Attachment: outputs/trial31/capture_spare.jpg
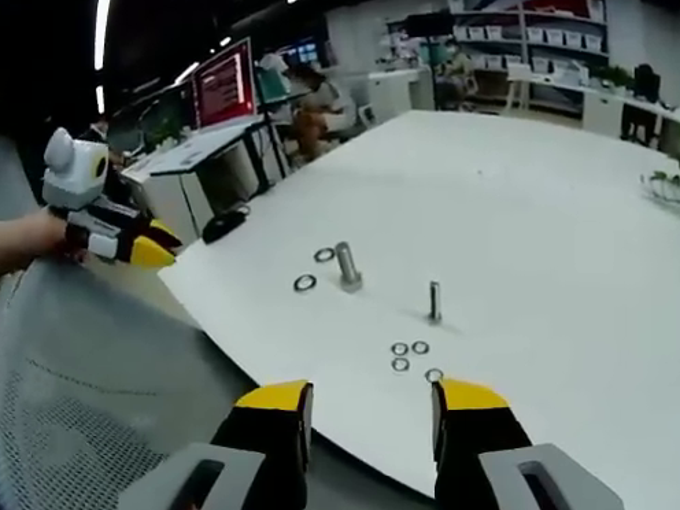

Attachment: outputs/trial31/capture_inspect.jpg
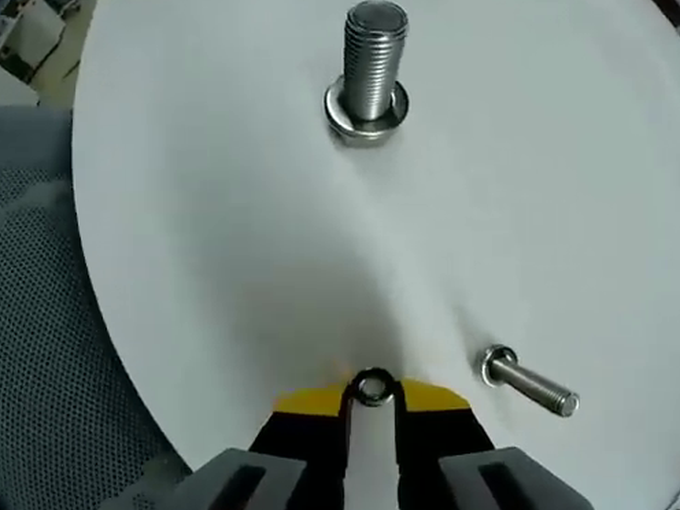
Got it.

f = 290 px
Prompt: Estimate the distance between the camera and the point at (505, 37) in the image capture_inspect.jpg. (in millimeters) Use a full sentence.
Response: The distance between the lens and the point at (505, 37) in the image capture_inspect.jpg is 136 millimetres.

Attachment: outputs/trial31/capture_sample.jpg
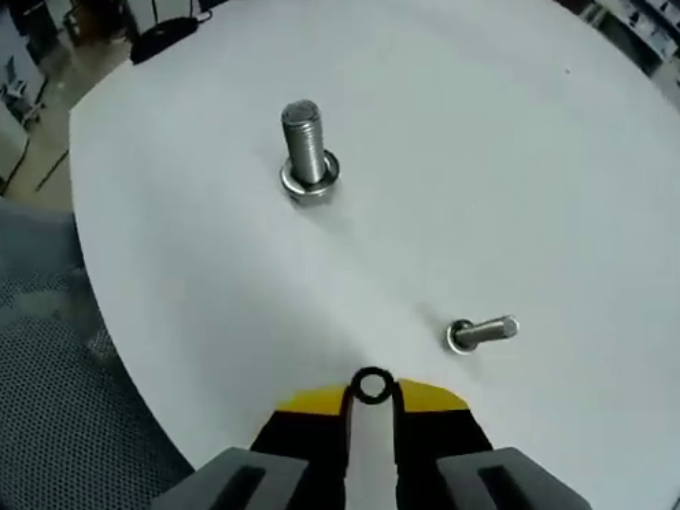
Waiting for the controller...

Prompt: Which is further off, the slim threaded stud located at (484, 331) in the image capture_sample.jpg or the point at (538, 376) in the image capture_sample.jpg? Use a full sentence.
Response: When the slim threaded stud located at (484, 331) in the image capture_sample.jpg and the point at (538, 376) in the image capture_sample.jpg are compared by camera distance, the farther is the point at (538, 376) in the image capture_sample.jpg.

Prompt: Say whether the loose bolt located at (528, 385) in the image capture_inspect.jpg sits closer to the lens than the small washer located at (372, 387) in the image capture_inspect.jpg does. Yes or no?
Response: Yes.

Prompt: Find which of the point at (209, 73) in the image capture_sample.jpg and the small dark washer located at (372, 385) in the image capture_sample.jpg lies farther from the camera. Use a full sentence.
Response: Looking at the point at (209, 73) in the image capture_sample.jpg and the small dark washer located at (372, 385) in the image capture_sample.jpg, the one further back is the point at (209, 73) in the image capture_sample.jpg.

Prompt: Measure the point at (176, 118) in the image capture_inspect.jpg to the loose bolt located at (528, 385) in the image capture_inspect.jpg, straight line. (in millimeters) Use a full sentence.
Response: The estimated distance from the loose bolt located at (528, 385) in the image capture_inspect.jpg to the point at (176, 118) in the image capture_inspect.jpg is 212 millimetres.

